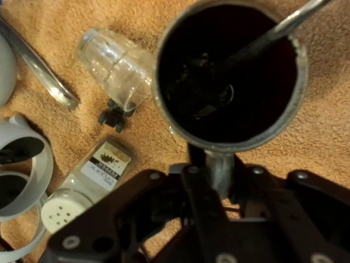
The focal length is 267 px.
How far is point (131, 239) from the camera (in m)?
0.108
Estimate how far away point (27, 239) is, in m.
0.349
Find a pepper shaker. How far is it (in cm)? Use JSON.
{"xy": [93, 179], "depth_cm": 21.2}
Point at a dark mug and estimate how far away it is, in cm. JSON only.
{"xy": [301, 78], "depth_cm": 12.2}
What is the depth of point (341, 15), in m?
0.203
